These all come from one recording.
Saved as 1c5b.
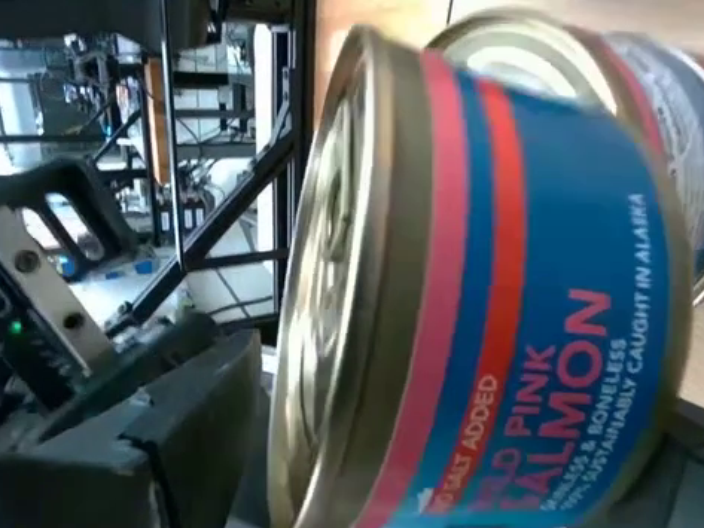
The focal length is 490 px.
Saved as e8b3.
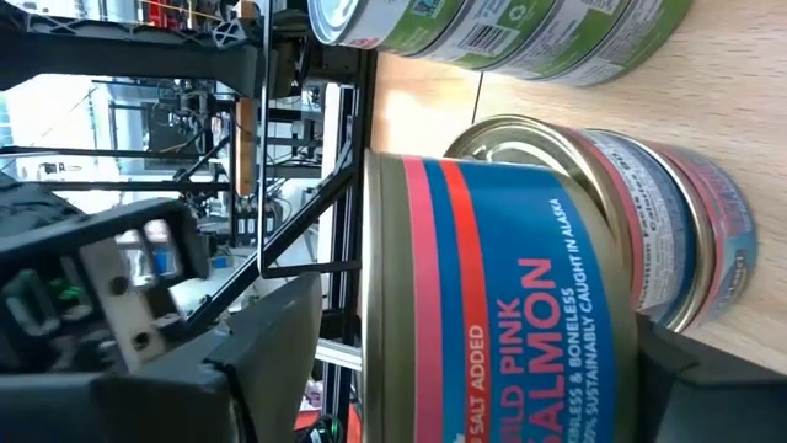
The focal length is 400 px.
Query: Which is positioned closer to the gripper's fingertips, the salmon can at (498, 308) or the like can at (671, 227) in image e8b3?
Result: salmon can
